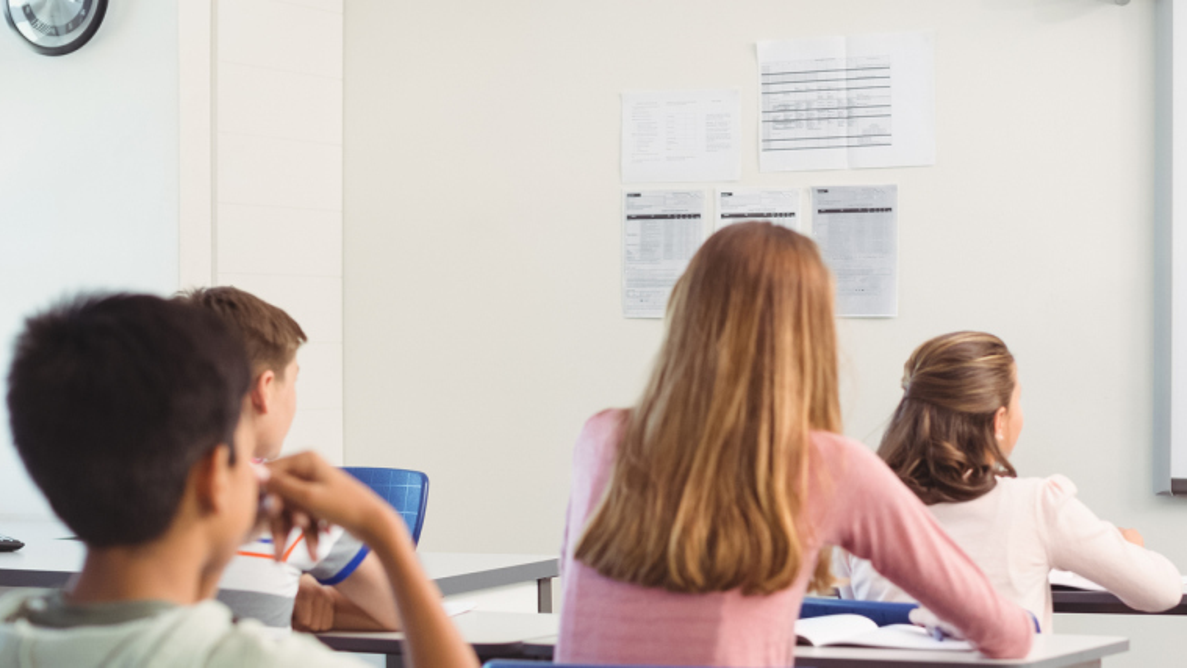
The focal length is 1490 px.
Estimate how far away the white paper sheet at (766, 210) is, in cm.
387.9
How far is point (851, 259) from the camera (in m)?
3.80
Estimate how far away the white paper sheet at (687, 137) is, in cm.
393.4
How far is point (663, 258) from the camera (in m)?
3.97
